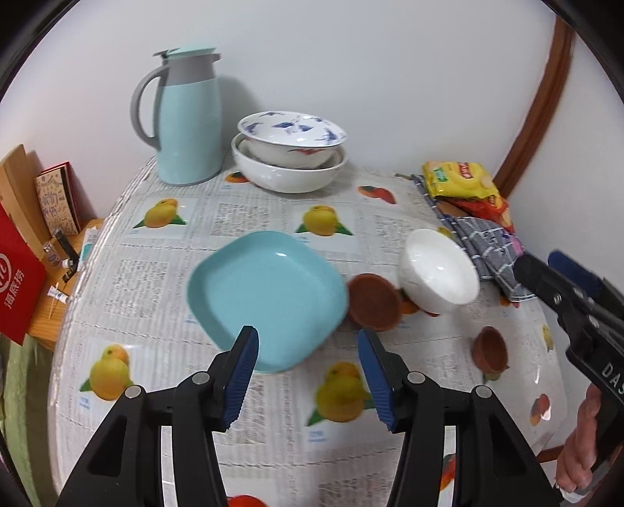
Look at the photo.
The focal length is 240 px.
How far off is the brown bowl @ column 374, row 305 from the small brown cup @ column 489, row 346? -> Somewhere around 196mm.
I'd like the distance from the camera to the checked cloth @ column 484, row 241. -> About 344mm from the camera.
the depth at the larger white bowl @ column 288, row 178? -> The depth is 320mm.
Estimate the camera's range to the pale blue thermos jug @ column 187, row 117. -> Roughly 268mm.
What's the camera depth reading for the fruit-print tablecloth @ column 241, row 218? -> It's roughly 327mm from the lens.
From where the camera stands, is the blue-patterned bowl @ column 293, row 137 or the teal square plate @ column 268, row 296 closer? -> Closer: the teal square plate
What's the depth to the brown bowl @ column 374, row 305? -> I'd estimate 252mm.
How far apart, point to point, are point column 502, row 194 and the pale blue thermos jug @ column 187, row 117? -> approx 861mm
